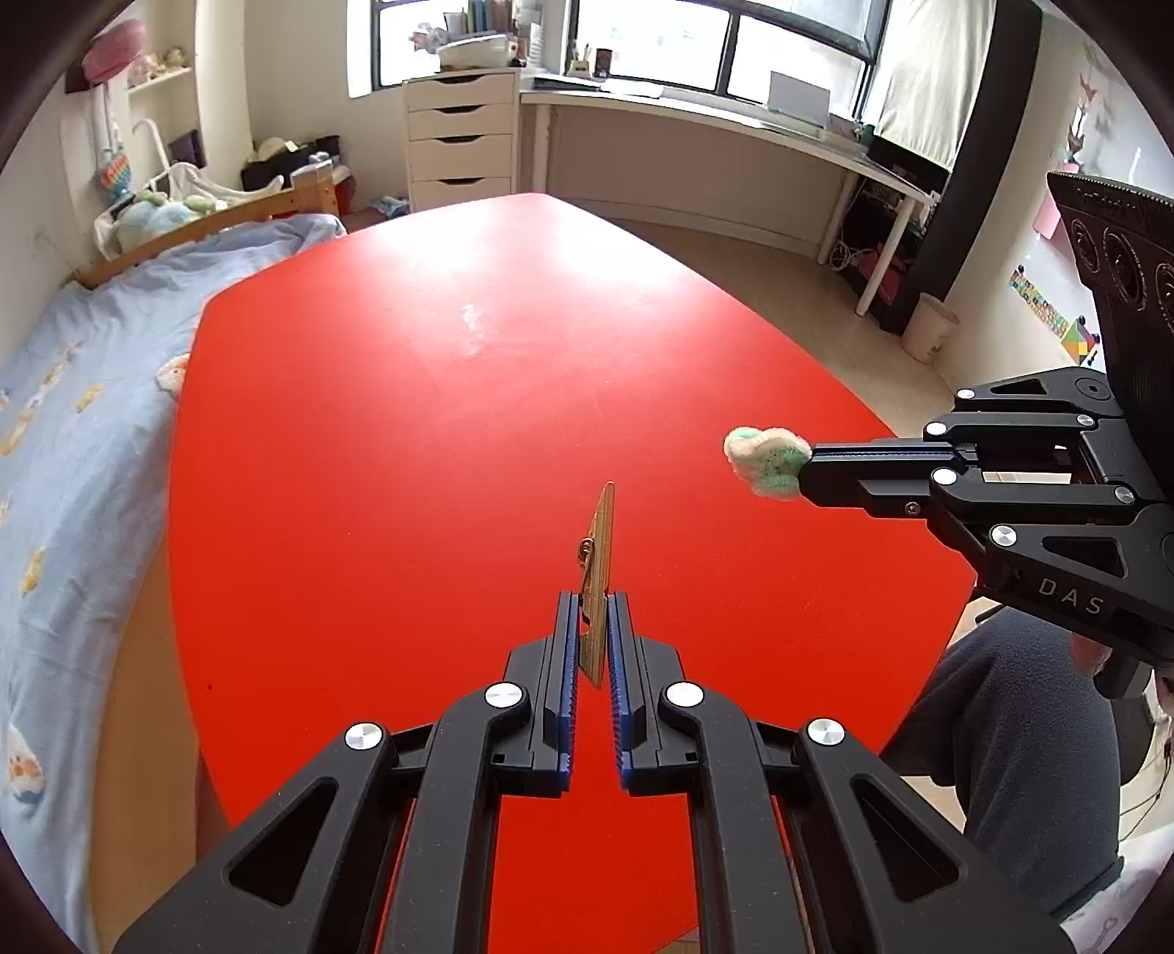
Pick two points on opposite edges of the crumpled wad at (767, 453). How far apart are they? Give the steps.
True span ≈ 2.2 cm
Edges: (766, 496), (768, 428)
Span in the image = √((768 − 766)² + (496 − 428)²) = 68 px
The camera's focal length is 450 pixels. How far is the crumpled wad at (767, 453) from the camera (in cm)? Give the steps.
Depth = focal length × true span / span in the image = 450 × 2.2 / 68 = 14.6 cm
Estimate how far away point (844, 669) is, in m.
0.204
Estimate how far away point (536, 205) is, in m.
0.534
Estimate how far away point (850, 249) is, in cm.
156.8
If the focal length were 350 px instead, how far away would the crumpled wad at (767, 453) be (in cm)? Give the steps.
Depth = focal length × true span / span in the image = 350 × 2.2 / 68 = 11.3 cm
